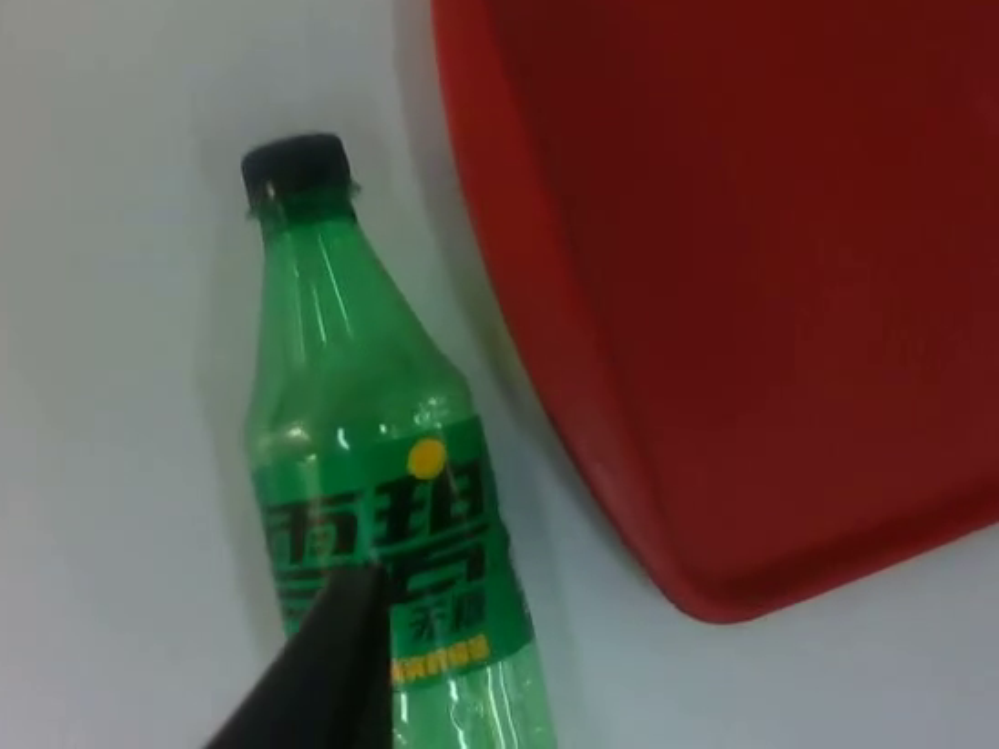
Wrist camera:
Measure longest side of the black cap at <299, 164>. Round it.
1 inch
